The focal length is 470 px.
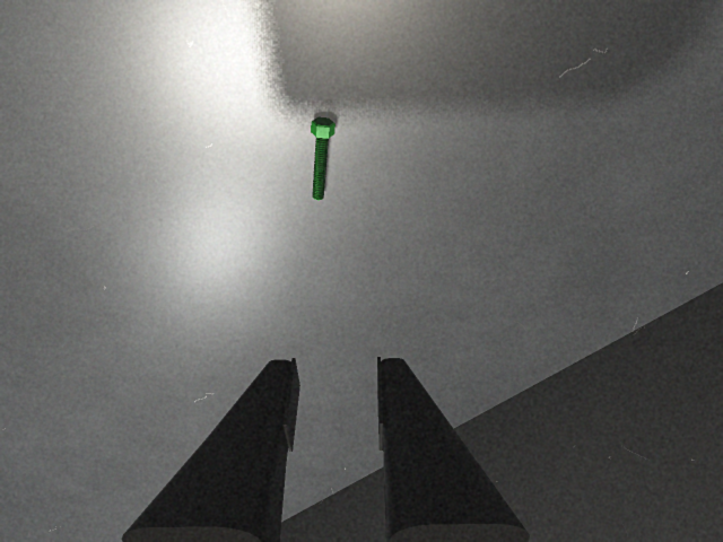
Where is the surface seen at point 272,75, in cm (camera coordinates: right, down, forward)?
(-3.7, -8.3, 19.8)

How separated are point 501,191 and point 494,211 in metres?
0.013

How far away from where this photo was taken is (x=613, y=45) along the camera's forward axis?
0.195 m

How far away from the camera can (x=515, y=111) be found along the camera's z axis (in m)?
0.213

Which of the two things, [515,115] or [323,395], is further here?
[323,395]

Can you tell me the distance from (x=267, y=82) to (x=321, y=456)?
33.1 centimetres

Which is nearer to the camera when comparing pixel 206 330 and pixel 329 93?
pixel 329 93

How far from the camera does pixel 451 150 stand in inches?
8.84

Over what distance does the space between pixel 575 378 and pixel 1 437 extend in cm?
62.9

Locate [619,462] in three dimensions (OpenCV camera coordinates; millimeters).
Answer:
(295, 219, 537)

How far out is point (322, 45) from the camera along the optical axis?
191 mm

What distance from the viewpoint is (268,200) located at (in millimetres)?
240

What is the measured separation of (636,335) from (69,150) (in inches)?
24.69

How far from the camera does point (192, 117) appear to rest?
0.687 ft

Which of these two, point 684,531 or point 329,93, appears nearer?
point 329,93

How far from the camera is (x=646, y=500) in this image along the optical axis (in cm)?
49.8

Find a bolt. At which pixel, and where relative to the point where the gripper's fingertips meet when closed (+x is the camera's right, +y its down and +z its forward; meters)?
(321, 153), offset (-0.012, -0.082, 0.083)

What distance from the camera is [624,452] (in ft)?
1.766
